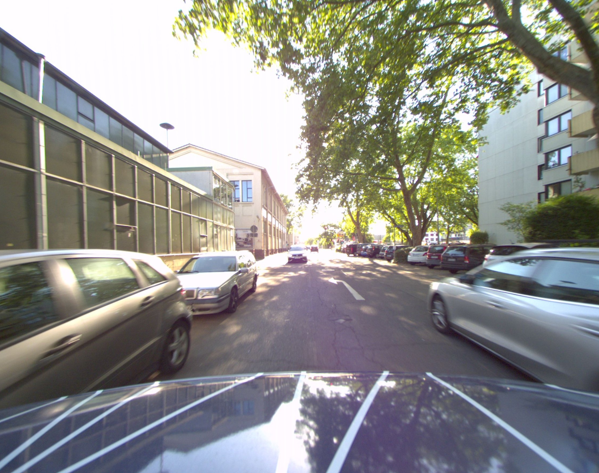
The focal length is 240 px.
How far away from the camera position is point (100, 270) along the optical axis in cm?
242

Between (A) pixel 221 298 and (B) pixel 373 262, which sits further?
(B) pixel 373 262

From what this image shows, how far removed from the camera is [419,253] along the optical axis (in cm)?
1672

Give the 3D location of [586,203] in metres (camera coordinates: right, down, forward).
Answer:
(15.41, -1.75, 12.94)

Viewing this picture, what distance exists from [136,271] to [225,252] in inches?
579

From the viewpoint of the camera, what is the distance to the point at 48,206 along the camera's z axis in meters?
5.60

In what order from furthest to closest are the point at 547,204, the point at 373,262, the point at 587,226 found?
the point at 373,262
the point at 547,204
the point at 587,226

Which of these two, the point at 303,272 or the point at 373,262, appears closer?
the point at 303,272

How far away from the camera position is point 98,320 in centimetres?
213

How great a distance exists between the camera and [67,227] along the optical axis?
237 inches

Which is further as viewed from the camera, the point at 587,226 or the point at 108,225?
the point at 587,226

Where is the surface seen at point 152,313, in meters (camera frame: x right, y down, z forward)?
(-1.63, 0.86, 2.69)

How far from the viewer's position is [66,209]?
600cm

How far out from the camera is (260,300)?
24.5 ft

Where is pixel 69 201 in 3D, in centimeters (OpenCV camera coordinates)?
(-556, -83, 606)

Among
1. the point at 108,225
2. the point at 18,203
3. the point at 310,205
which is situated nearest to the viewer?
the point at 18,203

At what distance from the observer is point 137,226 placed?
8.45 meters

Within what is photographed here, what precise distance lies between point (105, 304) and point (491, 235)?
3730 cm

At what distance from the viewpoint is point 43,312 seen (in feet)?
5.72

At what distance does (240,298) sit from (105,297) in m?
4.61

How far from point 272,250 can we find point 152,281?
3626 cm

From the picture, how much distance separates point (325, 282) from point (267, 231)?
26.2 meters

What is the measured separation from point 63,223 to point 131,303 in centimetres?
522
